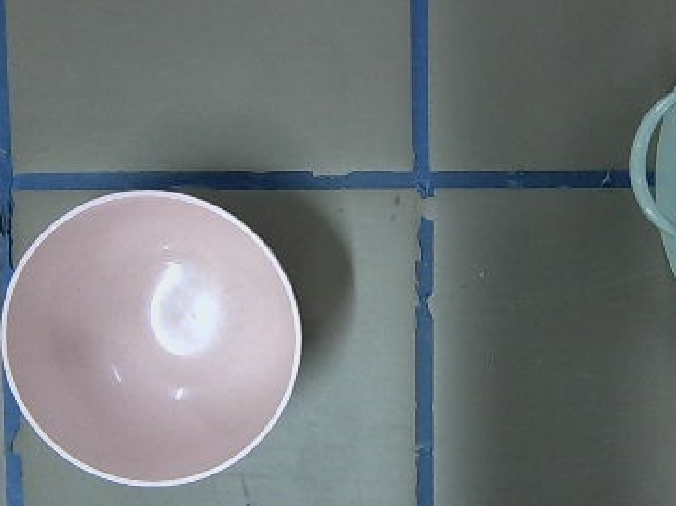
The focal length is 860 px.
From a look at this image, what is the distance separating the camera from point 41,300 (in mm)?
469

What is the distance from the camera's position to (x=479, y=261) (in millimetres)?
490

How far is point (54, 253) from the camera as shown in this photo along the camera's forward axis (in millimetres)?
459

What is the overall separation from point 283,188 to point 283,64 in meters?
0.071

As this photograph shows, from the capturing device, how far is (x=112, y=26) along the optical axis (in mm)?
503

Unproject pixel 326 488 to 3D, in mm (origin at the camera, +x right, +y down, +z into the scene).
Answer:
(-6, 138, 516)

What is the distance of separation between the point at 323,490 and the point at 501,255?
0.569ft

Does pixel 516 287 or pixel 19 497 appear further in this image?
pixel 19 497

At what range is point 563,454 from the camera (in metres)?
0.496

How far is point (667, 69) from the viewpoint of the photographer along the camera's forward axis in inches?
18.31

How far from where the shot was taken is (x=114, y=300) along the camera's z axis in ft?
1.654

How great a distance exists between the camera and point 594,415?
0.491m

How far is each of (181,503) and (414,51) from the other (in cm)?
29.7

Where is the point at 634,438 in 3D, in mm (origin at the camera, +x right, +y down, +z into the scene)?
(172, 108, 490)

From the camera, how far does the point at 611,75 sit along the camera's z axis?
46.9cm

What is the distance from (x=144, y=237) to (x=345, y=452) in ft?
0.554

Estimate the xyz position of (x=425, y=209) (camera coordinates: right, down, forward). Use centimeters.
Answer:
(5.0, -2.5, 49.1)

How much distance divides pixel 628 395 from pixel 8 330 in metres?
0.335

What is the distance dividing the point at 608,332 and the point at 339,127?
194 mm
